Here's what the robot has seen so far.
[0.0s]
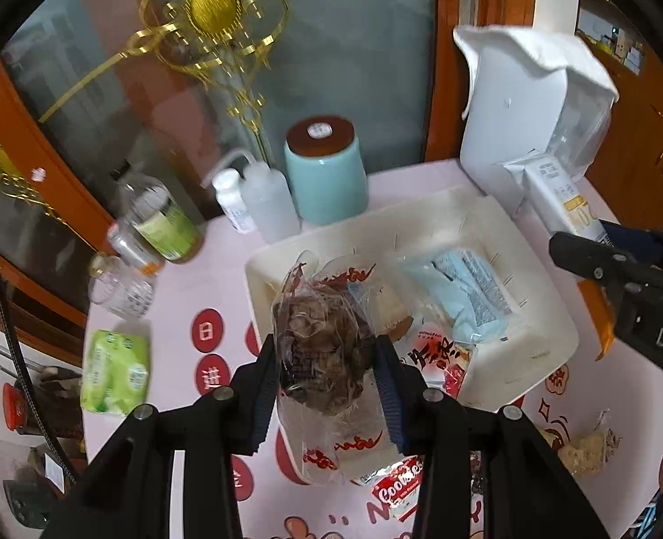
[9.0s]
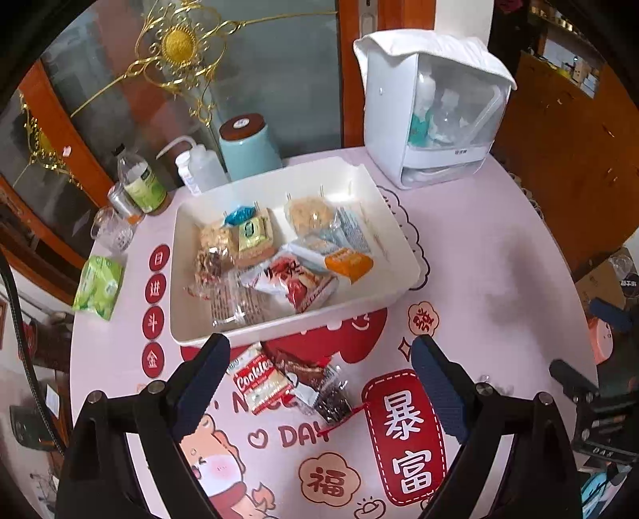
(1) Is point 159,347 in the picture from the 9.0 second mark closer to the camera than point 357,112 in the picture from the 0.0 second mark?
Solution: Yes
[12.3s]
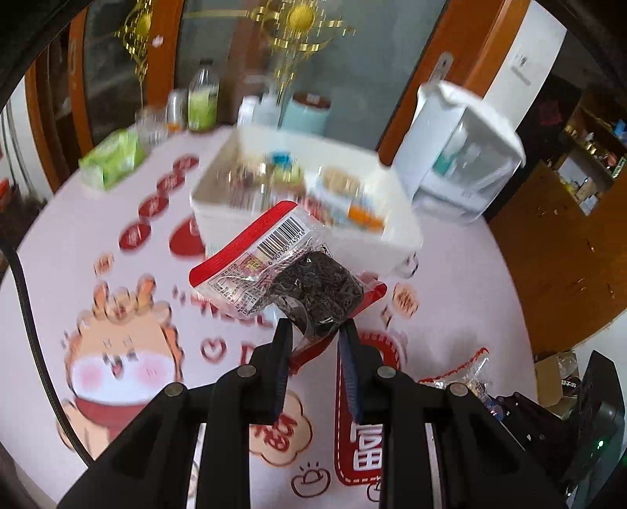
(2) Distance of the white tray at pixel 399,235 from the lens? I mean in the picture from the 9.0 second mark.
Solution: Around 30.1 cm
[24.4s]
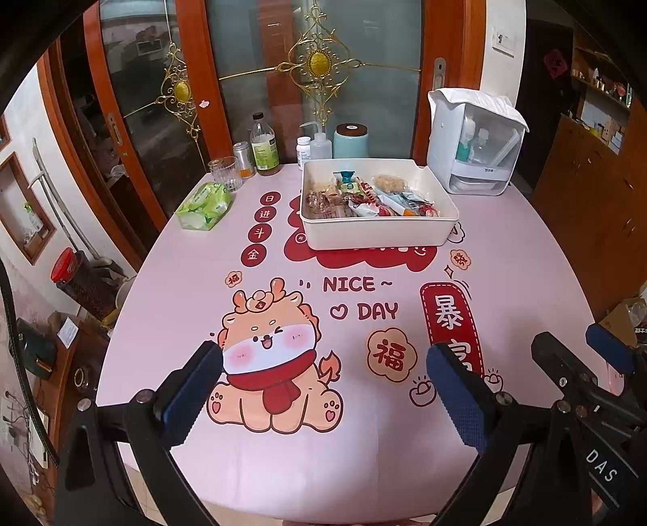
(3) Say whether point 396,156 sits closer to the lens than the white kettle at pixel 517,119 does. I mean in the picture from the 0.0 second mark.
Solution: No
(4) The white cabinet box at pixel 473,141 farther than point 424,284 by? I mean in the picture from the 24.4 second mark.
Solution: Around 7.0 cm
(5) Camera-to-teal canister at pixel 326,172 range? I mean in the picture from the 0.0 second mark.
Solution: Around 32.3 cm
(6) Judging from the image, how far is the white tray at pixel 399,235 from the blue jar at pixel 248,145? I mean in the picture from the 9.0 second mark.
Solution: Around 29.8 cm
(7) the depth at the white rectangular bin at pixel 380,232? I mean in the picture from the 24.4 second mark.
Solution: Around 46.1 cm
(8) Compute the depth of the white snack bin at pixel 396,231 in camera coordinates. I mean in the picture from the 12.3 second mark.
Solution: Around 38.5 cm
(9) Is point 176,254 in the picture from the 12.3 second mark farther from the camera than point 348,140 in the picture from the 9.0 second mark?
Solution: No
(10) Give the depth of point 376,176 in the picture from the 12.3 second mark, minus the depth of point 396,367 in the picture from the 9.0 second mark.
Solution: 16.7 cm
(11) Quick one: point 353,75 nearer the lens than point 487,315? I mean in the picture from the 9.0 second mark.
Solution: No
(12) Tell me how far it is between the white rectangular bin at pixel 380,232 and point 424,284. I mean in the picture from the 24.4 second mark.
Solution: Around 12.9 cm
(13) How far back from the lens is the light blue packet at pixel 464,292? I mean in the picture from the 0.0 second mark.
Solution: Around 28.9 cm
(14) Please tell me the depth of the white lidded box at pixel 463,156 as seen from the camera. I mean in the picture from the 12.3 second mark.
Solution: Around 41.3 cm
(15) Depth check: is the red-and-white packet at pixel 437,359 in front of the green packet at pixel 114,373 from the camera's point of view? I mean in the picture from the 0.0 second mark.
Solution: Yes
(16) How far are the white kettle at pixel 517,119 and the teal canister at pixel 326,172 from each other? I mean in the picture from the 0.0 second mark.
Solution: Around 26.5 cm
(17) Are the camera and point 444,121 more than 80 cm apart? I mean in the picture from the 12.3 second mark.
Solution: No
